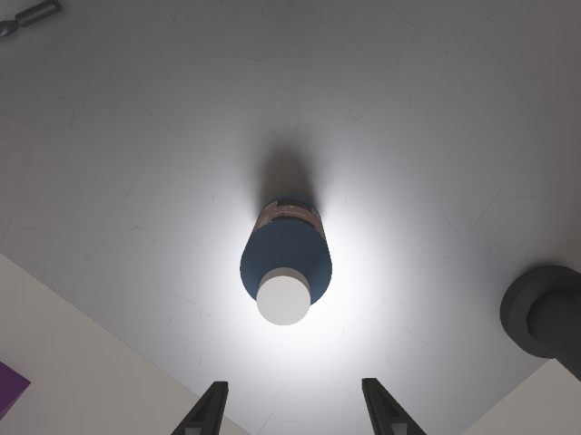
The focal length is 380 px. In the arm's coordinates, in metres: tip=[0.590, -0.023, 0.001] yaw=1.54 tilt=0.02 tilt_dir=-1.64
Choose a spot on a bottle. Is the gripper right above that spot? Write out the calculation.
Bottle: at (286, 260)
Going straight down, the gripper lands at: (296, 298)
Gap right in the image: about -0.006 m
Gap up in the image: about 0.014 m
Image right, in the arm's axes = (cos(yaw), sin(yaw)) = (cos(1.54), sin(1.54)) = (0.031, 1.000)
Image up, in the arm's axes = (-sin(yaw), cos(yaw)) = (-1.000, 0.031)
Move = gap right * image right + gap up * image up = -0.006 * (0.031, 1.000) + 0.014 * (-1.000, 0.031) = (-0.014, -0.006) m
New position = tip + move = (0.590, -0.023) + (-0.014, -0.006) = (0.576, -0.029) m
Length of the move = sqrt((-0.014)^2 + (-0.006)^2) = 0.015 m
Lined up (within 0.02 m)? 0.015 < 0.02, so yes
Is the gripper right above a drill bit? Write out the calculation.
Drill bit: at (30, 16)
Going straight down, the gripper lands at: (296, 298)
Gap right in the image: about -0.216 m
Gap up in the image: about 0.183 m
Image right, in the arm's axes = (cos(yaw), sin(yaw)) = (cos(1.54), sin(1.54)) = (0.031, 1.000)
Image up, in the arm's axes = (-sin(yaw), cos(yaw)) = (-1.000, 0.031)
Move = gap right * image right + gap up * image up = -0.216 * (0.031, 1.000) + 0.183 * (-1.000, 0.031) = (-0.190, -0.210) m
New position = tip + move = (0.590, -0.023) + (-0.190, -0.210) = (0.400, -0.233) m
Length of the move = sqrt((-0.190)^2 + (-0.210)^2) = 0.283 m
Lined up (within 0.02 m)? 0.283 >= 0.02, so no
